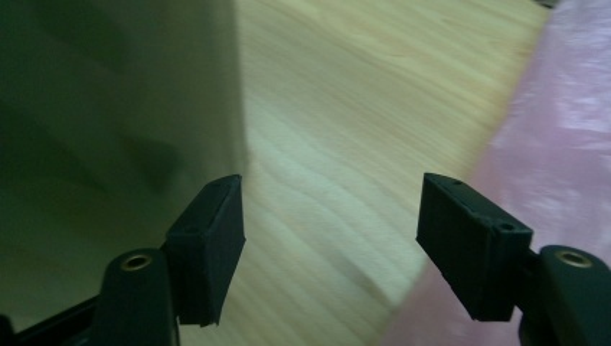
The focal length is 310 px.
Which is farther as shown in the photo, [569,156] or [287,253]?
[569,156]

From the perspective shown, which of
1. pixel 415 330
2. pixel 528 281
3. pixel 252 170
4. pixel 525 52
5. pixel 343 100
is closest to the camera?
pixel 528 281

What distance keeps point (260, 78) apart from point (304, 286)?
129 millimetres

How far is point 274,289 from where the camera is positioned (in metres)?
0.124

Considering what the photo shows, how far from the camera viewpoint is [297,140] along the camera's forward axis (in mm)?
167

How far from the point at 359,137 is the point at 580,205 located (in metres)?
0.108

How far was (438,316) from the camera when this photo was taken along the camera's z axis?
11.9 centimetres

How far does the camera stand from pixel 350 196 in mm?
148

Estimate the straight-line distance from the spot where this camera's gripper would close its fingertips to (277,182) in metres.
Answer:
0.046

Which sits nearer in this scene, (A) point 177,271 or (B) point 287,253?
(A) point 177,271

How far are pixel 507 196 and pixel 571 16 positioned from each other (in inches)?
7.51

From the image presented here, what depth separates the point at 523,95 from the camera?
0.616 ft

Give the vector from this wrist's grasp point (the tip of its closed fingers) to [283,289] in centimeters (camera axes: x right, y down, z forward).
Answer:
(-1.7, 3.7, 1.2)

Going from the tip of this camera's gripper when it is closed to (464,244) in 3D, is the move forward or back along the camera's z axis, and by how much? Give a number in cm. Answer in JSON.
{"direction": "back", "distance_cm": 3.6}

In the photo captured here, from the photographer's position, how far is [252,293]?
12.3 cm

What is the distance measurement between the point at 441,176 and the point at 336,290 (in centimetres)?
6.1

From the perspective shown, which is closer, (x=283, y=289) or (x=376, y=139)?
(x=283, y=289)

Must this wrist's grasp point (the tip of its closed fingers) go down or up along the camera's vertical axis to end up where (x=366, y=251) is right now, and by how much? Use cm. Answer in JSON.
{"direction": "down", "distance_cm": 2.5}

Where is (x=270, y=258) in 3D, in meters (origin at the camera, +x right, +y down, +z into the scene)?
(-0.014, 0.035, 0.131)

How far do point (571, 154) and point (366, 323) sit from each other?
0.141m

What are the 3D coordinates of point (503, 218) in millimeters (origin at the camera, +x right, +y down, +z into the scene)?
(46, 10, 71)

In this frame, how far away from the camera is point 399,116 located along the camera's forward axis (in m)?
0.178

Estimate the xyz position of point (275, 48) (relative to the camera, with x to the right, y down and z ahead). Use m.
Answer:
(-0.019, -0.086, 0.213)

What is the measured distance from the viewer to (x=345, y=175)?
15.5 cm

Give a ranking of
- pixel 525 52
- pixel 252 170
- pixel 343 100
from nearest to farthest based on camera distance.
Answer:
pixel 252 170 → pixel 343 100 → pixel 525 52

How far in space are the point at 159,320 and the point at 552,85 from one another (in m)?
0.241

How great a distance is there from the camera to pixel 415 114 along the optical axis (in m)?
0.179
